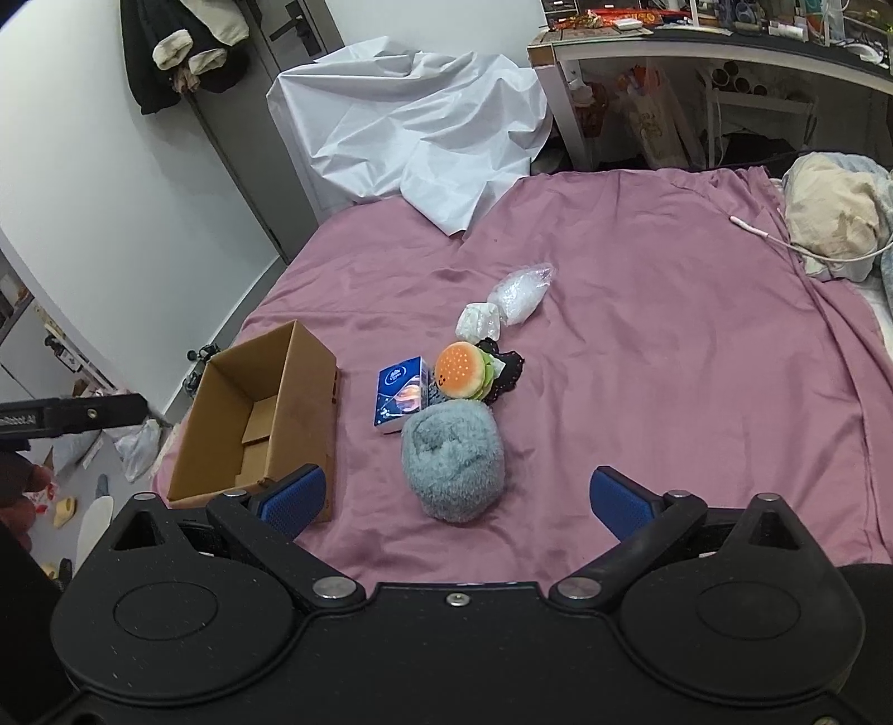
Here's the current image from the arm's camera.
### Looking at the picture, what's the actual width of the fluffy grey-blue roll?
7.6 cm

### Who's farther from the camera here, the cardboard box at (262, 419) or the fluffy grey-blue roll?
the cardboard box

